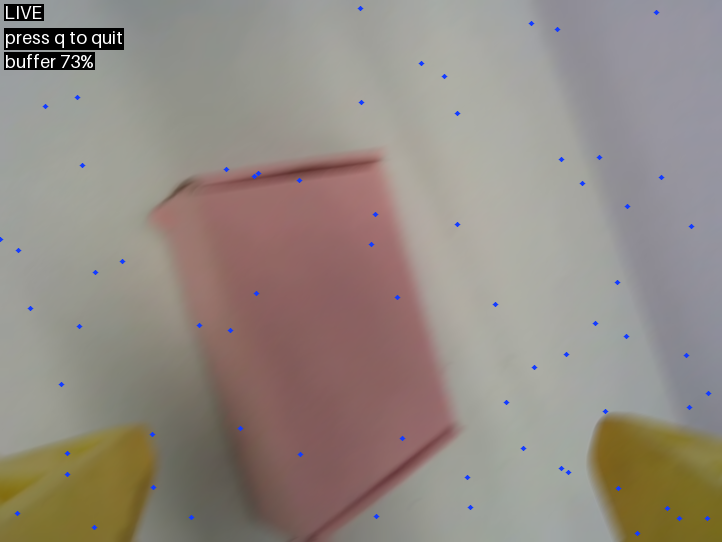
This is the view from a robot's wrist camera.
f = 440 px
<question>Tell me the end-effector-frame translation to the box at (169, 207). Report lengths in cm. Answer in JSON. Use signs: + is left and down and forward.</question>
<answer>{"left_cm": 7.9, "down_cm": -1.9, "forward_cm": 10.0}</answer>
